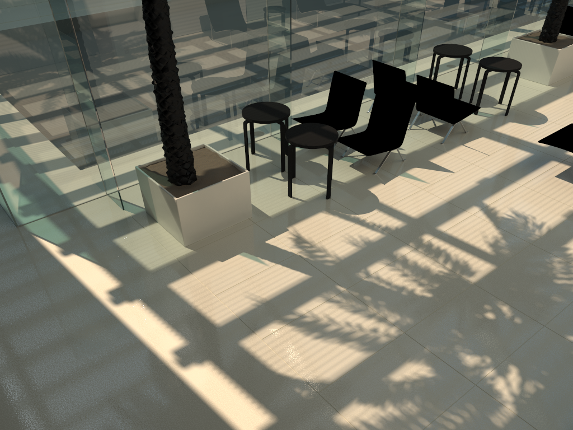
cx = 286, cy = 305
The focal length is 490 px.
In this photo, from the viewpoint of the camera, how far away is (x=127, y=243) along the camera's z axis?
5.88 meters

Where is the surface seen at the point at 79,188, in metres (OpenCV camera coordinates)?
(-2.71, -1.54, 6.40)

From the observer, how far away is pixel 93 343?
4.71m

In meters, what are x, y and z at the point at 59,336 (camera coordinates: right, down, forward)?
(-2.23, 0.30, 4.78)

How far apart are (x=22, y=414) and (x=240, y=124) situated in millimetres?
5214

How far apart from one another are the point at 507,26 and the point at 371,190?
599 centimetres

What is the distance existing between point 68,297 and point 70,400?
4.56 feet

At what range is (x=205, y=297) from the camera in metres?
5.17

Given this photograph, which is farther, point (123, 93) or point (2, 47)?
point (123, 93)

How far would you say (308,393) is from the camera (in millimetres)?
4264

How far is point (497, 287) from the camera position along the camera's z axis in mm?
5245

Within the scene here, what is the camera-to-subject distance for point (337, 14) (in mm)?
7526

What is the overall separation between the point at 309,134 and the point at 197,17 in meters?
2.04

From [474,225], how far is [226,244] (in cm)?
309

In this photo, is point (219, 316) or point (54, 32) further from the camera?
point (54, 32)

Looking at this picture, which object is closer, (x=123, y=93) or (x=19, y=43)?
(x=19, y=43)

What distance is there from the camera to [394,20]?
835 cm

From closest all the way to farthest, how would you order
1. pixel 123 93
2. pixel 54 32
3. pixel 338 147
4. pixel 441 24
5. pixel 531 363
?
pixel 531 363 → pixel 54 32 → pixel 123 93 → pixel 338 147 → pixel 441 24

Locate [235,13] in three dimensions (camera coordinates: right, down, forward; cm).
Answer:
(-68, -388, 647)

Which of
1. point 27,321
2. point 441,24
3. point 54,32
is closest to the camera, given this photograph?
point 27,321

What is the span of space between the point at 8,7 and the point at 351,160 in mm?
4568

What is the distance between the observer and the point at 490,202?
6464mm

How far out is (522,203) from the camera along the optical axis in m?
6.45
